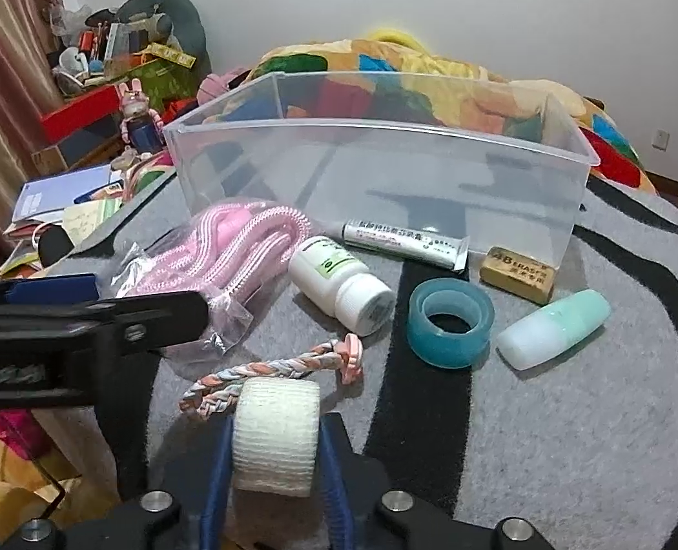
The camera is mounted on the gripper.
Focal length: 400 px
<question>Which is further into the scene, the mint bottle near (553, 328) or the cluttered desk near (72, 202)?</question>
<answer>The cluttered desk</answer>
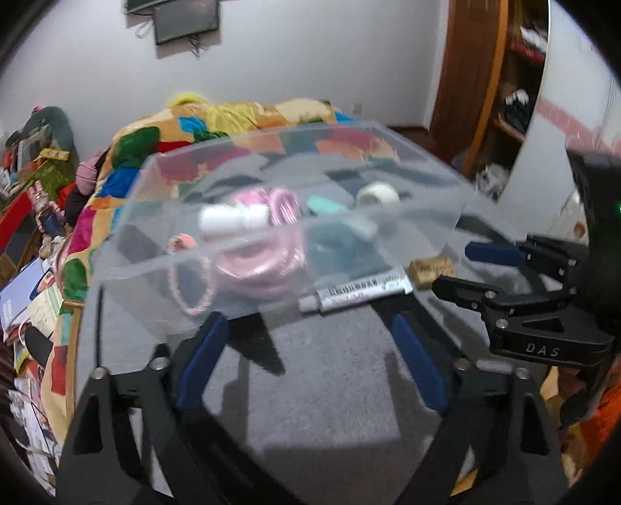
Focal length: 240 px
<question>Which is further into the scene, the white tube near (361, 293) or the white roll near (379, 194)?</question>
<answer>The white roll</answer>
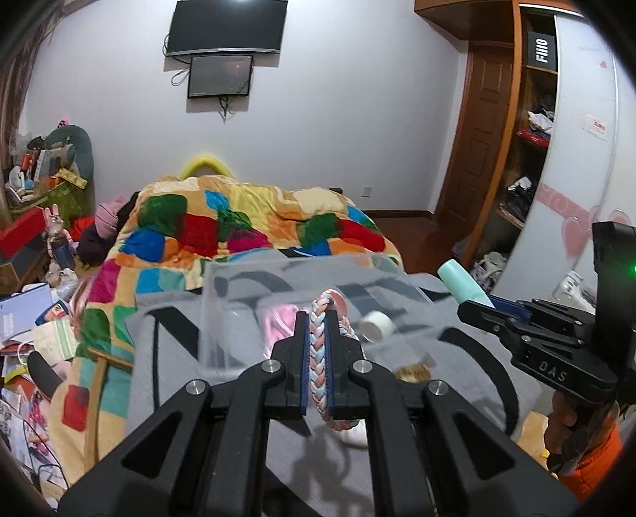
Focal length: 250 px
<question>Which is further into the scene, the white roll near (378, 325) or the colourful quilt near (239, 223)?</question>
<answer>The colourful quilt</answer>
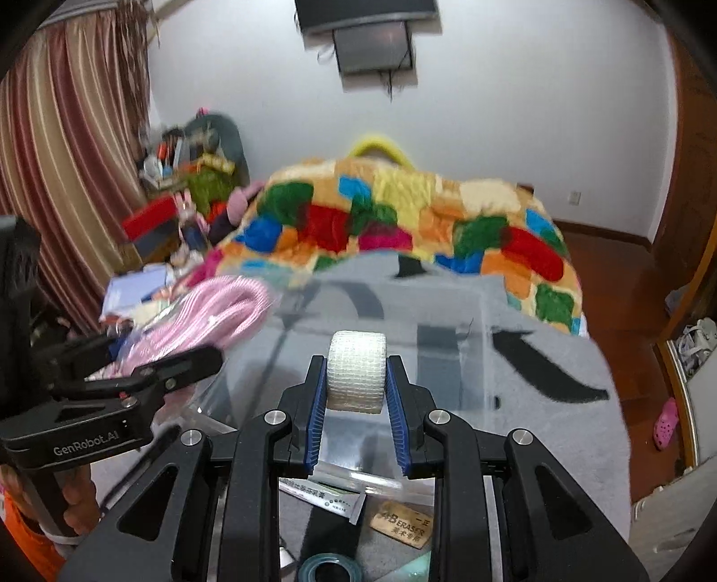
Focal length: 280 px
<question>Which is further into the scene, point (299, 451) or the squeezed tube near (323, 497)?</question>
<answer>The squeezed tube near (323, 497)</answer>
